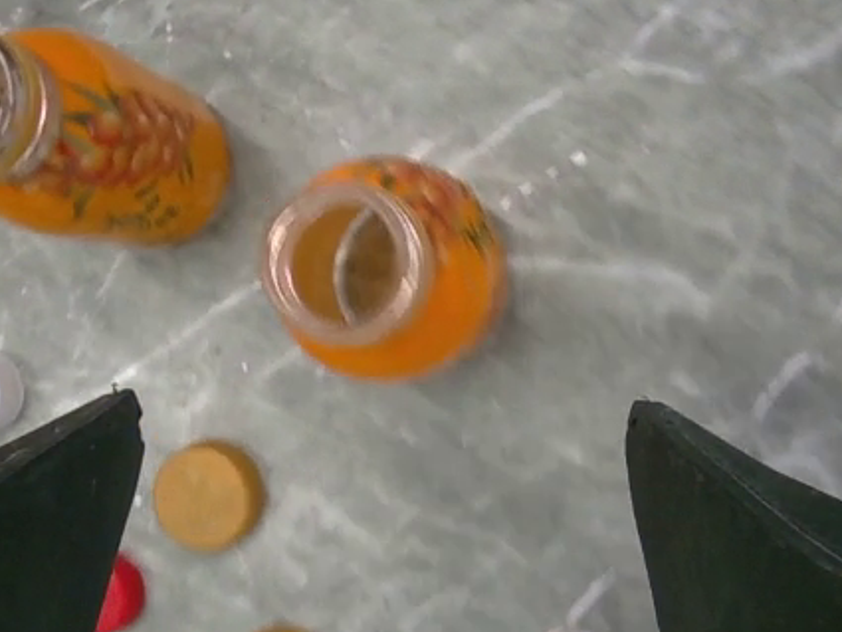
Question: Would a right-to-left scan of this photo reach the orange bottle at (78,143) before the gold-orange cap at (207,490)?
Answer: no

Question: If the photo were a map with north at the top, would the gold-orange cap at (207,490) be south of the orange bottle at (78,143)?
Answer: yes

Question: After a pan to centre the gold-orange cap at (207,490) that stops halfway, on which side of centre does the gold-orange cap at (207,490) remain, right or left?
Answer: left

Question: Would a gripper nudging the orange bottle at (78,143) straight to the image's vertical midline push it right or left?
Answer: right

